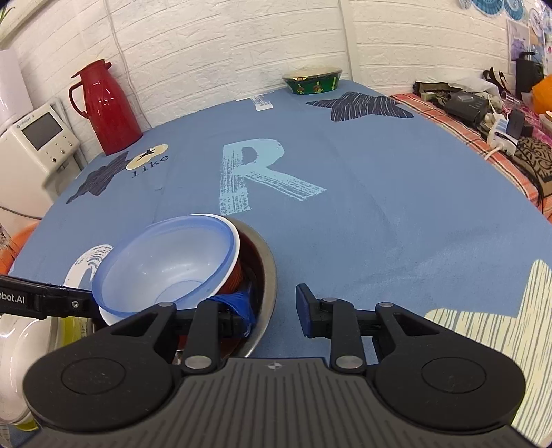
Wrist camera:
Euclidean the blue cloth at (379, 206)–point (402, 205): 0.024 m
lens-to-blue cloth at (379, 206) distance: 0.237 m
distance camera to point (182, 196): 0.332 m
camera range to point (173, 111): 0.718 m
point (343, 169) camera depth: 0.298 m
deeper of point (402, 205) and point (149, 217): point (149, 217)
